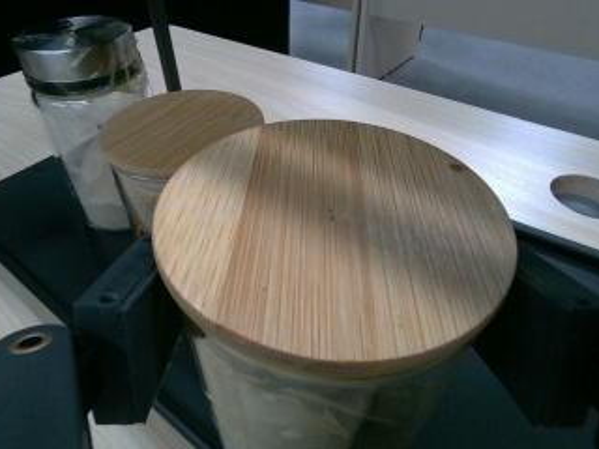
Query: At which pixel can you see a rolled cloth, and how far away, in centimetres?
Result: I can't tell, because I don't see any rolled cloth.
Query: Locate a round wooden lid and estimate the distance from the camera (centimetres).
Result: (336, 240), 7 cm
Query: Tell me how far into the scene the spot at (115, 363) sits, measured from the camera. Roughly is fine. Reply in plain English.
Result: In this image, the depth of the spot at (115, 363) is roughly 7 cm.
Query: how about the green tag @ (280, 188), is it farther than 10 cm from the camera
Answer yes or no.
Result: I'd need a view that shows the green tag, and this one doesn't.
